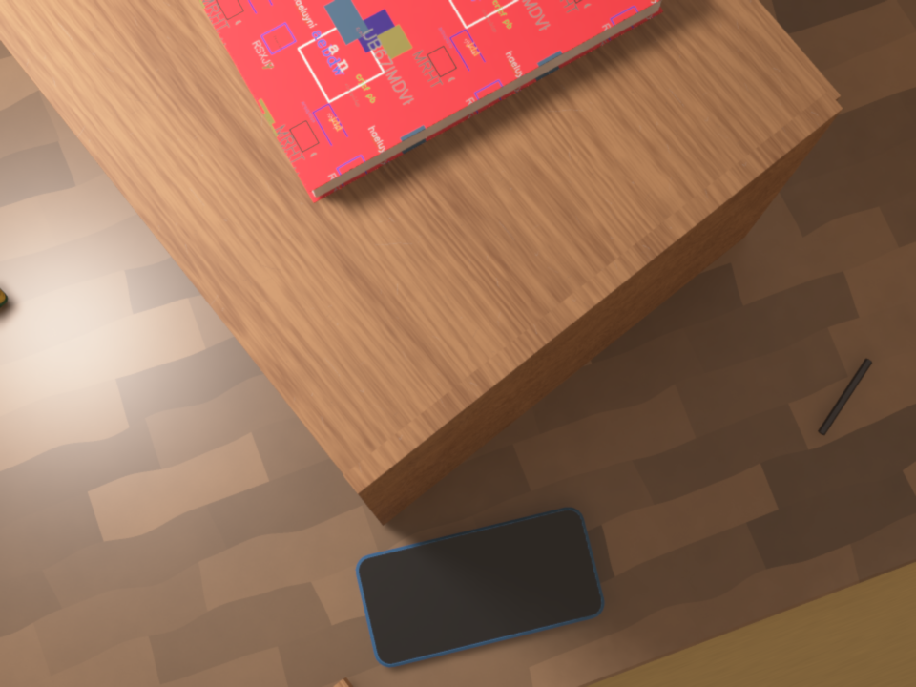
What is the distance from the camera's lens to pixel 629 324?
108.0 cm

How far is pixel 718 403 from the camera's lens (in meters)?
1.10

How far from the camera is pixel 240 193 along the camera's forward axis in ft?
2.73

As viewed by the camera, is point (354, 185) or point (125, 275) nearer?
point (354, 185)

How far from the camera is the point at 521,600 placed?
1.08 meters

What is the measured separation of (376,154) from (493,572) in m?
0.36

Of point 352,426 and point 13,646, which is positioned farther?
point 13,646

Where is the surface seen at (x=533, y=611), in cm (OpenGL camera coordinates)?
(4.7, -16.5, -107.7)

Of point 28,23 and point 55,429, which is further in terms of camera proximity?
point 55,429

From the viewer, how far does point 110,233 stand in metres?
1.12

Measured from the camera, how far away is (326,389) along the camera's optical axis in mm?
818

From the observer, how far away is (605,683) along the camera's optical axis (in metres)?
1.76

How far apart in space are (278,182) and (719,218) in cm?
22.7

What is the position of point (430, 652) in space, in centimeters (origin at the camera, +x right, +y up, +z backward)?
(-1.7, -18.9, -107.3)

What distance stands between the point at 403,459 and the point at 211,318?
1.081ft

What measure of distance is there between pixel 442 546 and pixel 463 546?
1.3cm

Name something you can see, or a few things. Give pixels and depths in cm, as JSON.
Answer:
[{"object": "phone", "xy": [479, 587], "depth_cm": 107.9}]

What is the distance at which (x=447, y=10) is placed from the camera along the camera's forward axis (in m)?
0.82
